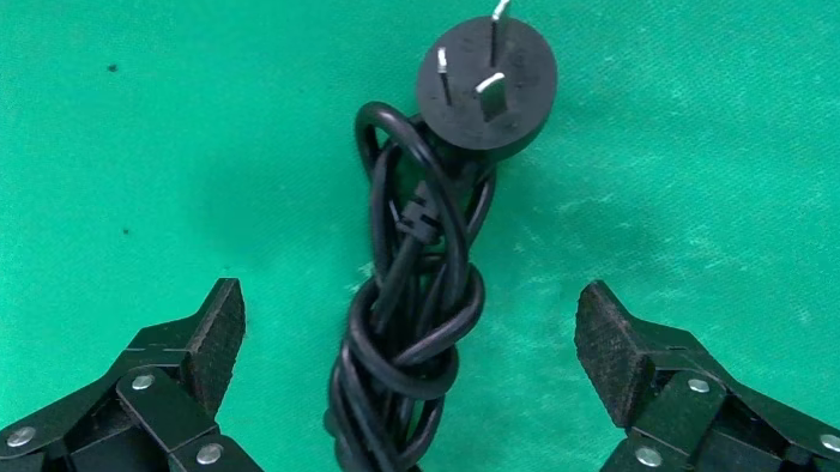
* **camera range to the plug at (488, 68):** 13.6 centimeters
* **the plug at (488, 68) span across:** 3.7 centimeters
